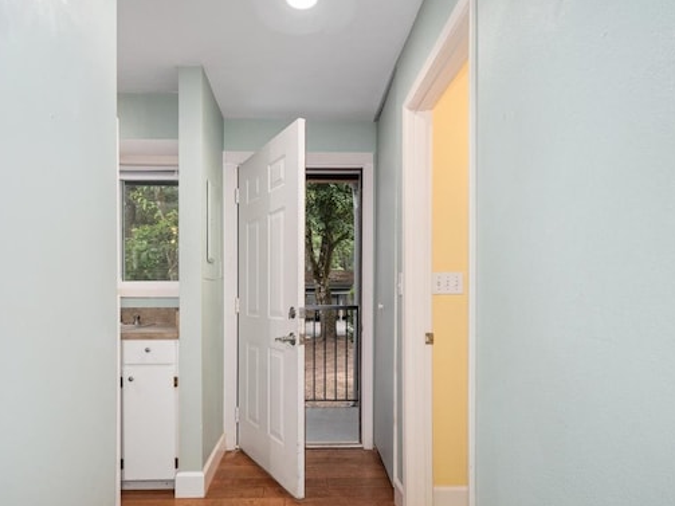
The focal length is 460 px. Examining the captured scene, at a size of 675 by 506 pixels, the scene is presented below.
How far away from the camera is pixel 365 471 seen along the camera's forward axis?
3.02 meters

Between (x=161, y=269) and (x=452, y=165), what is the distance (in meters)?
2.07

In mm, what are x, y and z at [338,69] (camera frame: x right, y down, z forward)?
(3, -1067, 2714)

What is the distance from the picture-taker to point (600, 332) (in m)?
0.81

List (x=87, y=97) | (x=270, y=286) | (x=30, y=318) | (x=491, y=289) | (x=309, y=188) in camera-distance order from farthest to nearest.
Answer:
1. (x=309, y=188)
2. (x=270, y=286)
3. (x=491, y=289)
4. (x=87, y=97)
5. (x=30, y=318)

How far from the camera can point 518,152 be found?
3.78 feet

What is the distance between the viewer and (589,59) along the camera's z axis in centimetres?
85

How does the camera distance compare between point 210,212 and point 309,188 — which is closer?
point 210,212

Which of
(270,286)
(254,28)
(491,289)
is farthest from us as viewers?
(270,286)

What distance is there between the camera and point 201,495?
2.57 m

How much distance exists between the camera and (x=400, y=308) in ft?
8.27

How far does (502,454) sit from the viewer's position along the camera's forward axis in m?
1.23

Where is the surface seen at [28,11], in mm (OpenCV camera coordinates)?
(-556, -435, 805)

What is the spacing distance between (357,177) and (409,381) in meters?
1.96

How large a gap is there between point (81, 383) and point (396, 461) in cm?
198

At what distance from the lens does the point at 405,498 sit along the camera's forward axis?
7.66 feet

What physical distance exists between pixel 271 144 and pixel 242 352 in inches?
58.7

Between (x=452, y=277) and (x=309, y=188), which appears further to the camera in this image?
(x=309, y=188)

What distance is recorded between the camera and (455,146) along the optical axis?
8.52 ft

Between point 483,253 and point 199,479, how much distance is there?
2.15 m

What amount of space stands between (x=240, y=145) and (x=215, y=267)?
99cm

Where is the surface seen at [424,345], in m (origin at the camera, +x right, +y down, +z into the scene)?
(0.43, 0.46, 2.35)

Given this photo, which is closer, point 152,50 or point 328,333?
point 152,50
